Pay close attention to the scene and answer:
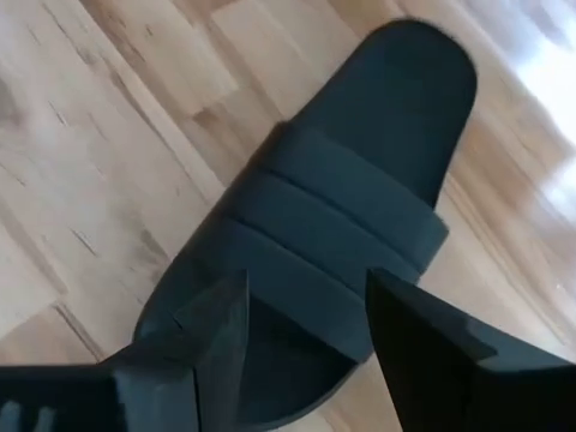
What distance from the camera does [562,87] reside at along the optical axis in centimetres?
29.3

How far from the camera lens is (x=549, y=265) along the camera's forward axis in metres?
0.248

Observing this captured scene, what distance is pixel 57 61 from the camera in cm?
20.6

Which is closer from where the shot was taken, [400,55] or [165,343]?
[165,343]

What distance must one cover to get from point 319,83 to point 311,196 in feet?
0.306

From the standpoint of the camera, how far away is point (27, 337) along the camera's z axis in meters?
0.170

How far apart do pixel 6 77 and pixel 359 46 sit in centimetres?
20.2

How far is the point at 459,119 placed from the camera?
0.250m

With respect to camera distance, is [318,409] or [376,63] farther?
[376,63]

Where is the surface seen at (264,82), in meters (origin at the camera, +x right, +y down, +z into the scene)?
(-0.014, -0.080, 0.232)

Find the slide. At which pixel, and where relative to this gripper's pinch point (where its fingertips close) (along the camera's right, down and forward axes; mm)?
(365, 180), offset (30, -36, 80)

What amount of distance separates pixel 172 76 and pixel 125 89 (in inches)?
1.06

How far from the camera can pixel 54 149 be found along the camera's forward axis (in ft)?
0.636

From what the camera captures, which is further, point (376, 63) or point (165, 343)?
point (376, 63)

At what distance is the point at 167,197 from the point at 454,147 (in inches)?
6.93

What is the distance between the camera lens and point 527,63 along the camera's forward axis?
291 mm

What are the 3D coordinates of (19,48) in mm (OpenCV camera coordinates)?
(-144, -90, 203)

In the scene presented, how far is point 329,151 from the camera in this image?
189 mm
